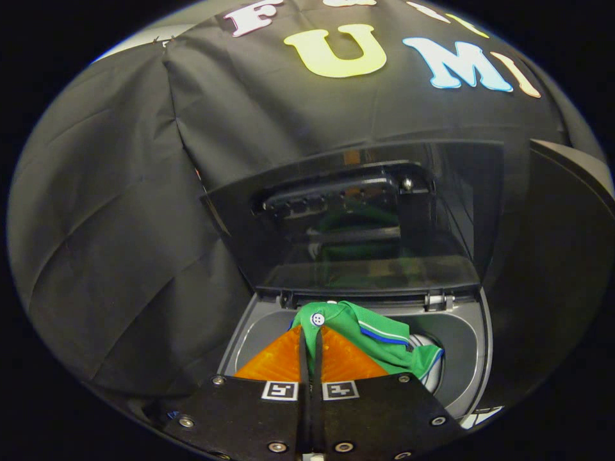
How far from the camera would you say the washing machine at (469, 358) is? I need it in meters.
0.155 m
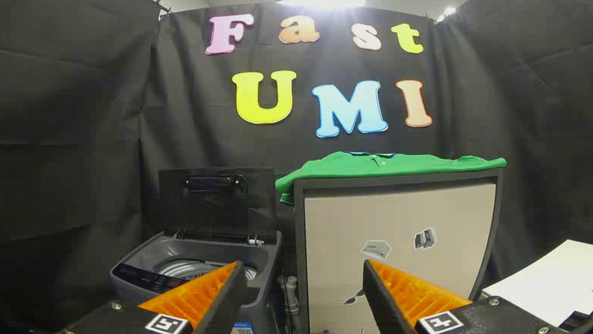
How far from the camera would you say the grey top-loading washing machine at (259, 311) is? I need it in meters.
0.402 m
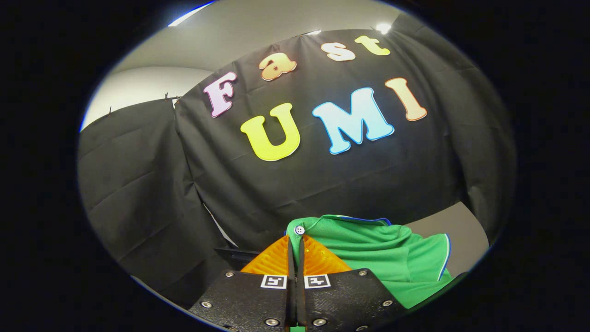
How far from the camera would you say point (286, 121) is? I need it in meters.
0.764 m
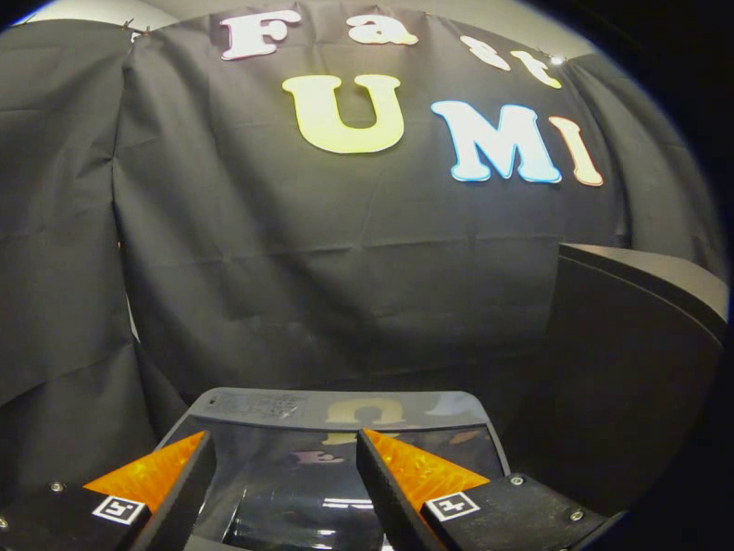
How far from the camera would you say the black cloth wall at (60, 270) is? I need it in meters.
0.380 m
